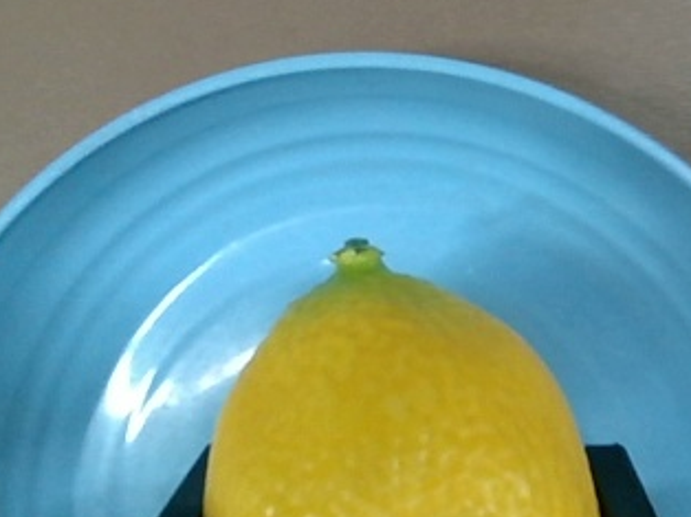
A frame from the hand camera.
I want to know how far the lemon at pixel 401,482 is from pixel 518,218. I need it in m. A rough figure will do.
0.07
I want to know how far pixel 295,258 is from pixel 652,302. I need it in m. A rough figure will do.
0.07
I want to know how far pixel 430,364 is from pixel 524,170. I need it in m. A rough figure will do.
0.06
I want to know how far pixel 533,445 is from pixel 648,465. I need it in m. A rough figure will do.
0.06
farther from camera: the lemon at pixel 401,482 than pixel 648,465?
nope
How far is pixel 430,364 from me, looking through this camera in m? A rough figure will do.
0.12
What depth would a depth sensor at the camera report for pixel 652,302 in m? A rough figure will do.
0.16
